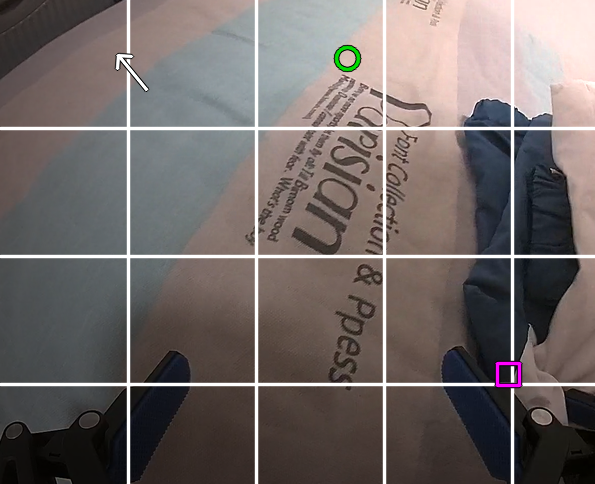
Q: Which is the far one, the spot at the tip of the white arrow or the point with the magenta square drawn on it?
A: spot at the tip of the white arrow
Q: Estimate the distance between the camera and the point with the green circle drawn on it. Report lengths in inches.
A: 11.6
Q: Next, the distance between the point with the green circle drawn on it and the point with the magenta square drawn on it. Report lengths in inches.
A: 12.6
